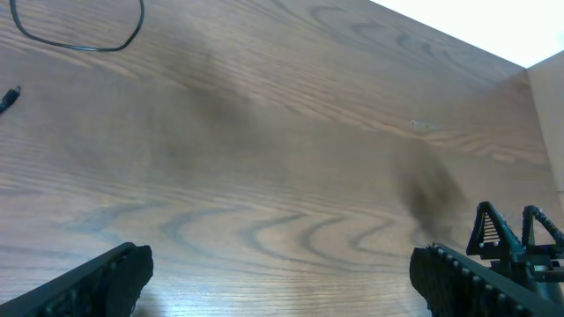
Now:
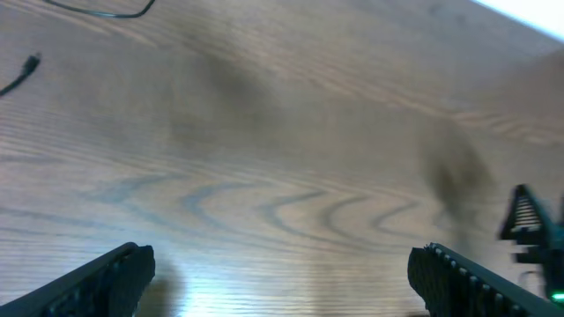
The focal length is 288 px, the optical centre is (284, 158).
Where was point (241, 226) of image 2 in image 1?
[221, 251]
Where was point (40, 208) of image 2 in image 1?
[14, 241]
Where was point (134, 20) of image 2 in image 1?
[115, 53]
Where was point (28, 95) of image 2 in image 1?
[5, 127]
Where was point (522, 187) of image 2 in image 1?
[486, 203]
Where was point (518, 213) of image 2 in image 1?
[485, 228]
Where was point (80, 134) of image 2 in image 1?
[59, 164]
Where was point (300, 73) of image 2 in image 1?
[277, 100]
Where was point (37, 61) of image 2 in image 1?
[16, 94]
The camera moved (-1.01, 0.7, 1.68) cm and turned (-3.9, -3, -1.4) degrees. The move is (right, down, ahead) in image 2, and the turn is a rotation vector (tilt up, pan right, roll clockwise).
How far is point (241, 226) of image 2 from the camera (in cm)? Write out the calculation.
Same point in image 1: (221, 251)
Lens distortion: small
Without the rotation = (221, 251) rotated by (3.9, 3, 1.4) degrees = (236, 228)
Parallax in x = 236 - 241 = -5 px, too small to triangulate
Depth by eye ≈ 40.5 cm
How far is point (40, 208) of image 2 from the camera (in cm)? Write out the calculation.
Same point in image 1: (14, 241)
Lens distortion: small
Without the rotation = (14, 241) rotated by (3.9, 3, 1.4) degrees = (43, 211)
Parallax in x = 43 - 40 = 3 px, too small to triangulate
Depth by eye ≈ 32.8 cm
